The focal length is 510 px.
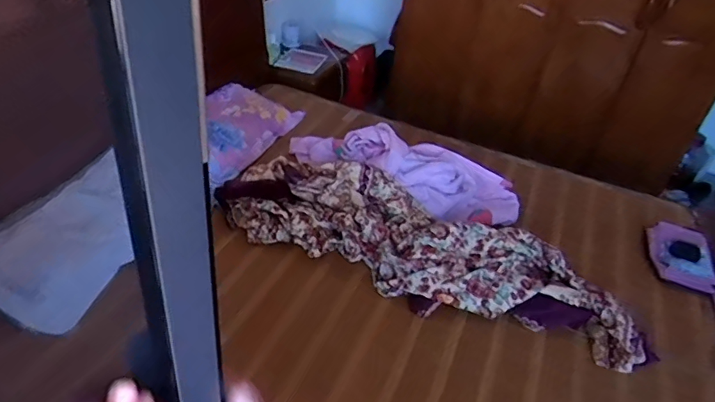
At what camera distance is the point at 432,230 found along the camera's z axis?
1482 mm

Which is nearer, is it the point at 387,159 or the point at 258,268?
the point at 258,268

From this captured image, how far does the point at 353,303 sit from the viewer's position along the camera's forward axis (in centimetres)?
148.2

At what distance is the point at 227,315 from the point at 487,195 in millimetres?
954

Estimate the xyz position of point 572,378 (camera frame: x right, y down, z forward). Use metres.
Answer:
(0.541, 0.446, 1.277)

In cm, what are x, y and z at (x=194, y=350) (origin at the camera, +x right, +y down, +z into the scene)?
(-10.4, 9.6, 32.5)

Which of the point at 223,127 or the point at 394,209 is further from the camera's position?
the point at 223,127

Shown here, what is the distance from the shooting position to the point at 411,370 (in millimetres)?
1388

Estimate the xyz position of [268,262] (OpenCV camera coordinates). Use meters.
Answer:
(-0.275, 0.190, 1.562)

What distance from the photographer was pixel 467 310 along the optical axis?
54.04 inches

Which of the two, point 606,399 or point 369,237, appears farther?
point 369,237

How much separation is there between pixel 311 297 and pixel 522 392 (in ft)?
2.092

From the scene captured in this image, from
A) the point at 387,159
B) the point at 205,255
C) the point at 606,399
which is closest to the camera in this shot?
the point at 205,255

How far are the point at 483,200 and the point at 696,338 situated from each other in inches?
28.36

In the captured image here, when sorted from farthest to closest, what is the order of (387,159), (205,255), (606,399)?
(387,159), (606,399), (205,255)

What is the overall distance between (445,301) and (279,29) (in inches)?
70.19

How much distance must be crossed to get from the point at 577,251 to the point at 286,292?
99.6 centimetres

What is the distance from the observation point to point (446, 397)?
1.339m

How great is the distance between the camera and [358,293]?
1.479m

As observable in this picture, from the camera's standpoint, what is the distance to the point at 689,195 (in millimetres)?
2369

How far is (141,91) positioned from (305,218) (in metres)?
1.334

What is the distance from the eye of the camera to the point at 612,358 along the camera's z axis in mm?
1305

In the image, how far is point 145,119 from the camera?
0.219 meters
